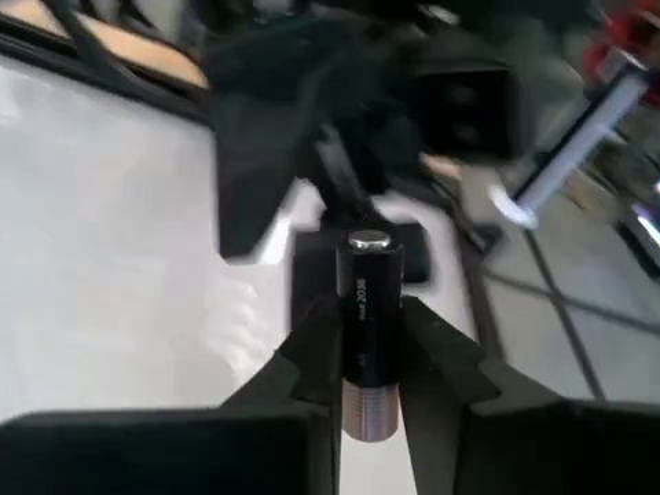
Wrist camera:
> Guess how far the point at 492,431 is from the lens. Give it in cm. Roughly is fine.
5 centimeters.
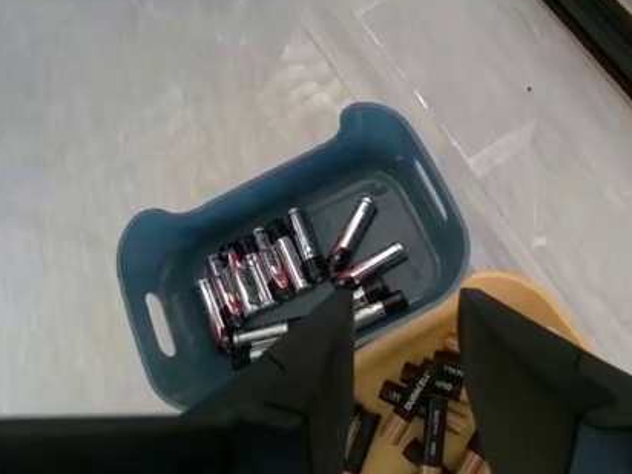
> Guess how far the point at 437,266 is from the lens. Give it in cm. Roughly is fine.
26 centimeters.
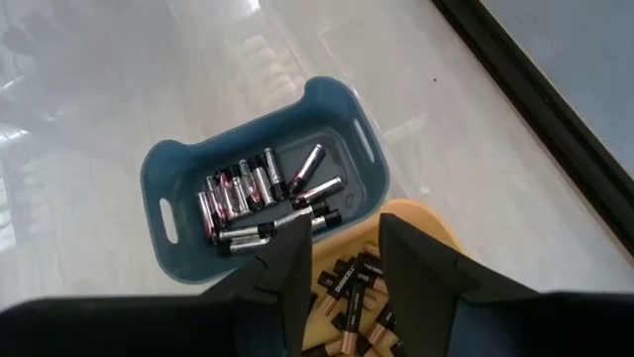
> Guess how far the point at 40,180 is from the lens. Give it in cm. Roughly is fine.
30 centimeters.
